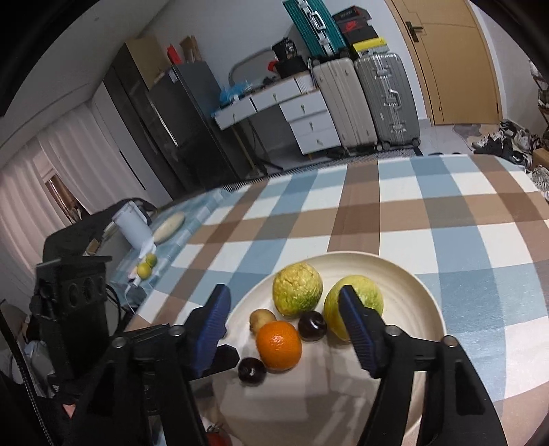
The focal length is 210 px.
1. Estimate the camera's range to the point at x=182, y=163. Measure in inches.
85.5 inches
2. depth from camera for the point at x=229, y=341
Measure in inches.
7.4 inches
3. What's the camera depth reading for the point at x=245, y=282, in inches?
10.8 inches
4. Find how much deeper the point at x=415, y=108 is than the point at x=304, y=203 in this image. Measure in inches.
27.2 inches
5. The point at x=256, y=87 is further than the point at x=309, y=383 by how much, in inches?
53.0 inches
